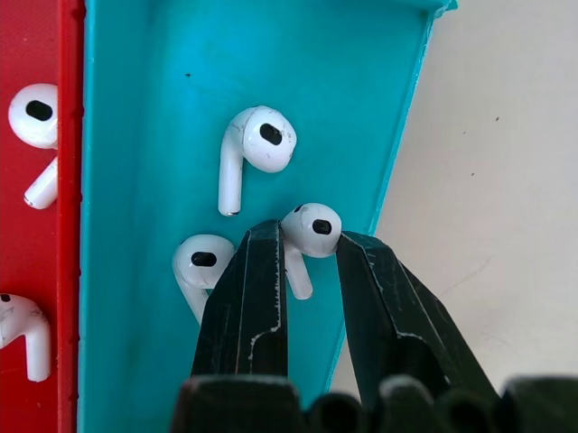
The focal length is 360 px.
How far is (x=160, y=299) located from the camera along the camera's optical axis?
0.348 feet

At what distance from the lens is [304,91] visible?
96 millimetres

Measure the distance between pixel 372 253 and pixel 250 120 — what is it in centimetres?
4.4

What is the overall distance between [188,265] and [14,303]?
0.050 m

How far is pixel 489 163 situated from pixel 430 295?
62 millimetres

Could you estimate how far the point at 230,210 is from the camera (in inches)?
3.84

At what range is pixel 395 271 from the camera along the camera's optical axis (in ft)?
0.238

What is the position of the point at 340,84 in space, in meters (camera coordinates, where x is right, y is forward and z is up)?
(0.015, 0.096, 0.036)

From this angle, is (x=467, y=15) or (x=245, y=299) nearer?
(x=245, y=299)

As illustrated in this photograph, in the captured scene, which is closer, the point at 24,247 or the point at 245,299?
the point at 245,299

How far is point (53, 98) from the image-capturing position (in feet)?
0.264

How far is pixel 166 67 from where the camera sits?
8.9cm

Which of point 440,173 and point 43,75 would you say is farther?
point 440,173

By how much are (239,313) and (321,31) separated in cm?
7.4

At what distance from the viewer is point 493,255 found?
11.9 centimetres

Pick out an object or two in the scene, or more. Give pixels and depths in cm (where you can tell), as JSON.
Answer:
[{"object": "tray", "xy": [135, 116]}, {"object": "earbuds", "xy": [309, 233], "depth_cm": 9.4}]

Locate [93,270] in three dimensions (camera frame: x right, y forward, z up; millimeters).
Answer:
(-40, 74, -11)

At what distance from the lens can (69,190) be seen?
66mm
